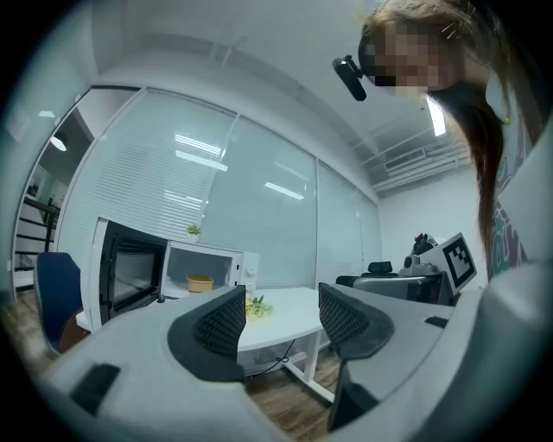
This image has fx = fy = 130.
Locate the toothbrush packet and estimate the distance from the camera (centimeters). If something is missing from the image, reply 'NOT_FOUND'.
NOT_FOUND

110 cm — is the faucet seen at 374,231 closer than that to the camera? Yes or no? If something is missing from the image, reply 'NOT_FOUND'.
NOT_FOUND

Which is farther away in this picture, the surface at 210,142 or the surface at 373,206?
the surface at 373,206

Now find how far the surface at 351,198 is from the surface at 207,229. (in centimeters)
199.3 cm

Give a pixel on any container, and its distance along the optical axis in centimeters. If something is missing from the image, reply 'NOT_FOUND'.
200,282, 44.6 cm

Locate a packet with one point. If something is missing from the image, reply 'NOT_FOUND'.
NOT_FOUND

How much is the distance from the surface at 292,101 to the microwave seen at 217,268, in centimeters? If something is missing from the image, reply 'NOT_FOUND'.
244.0 cm

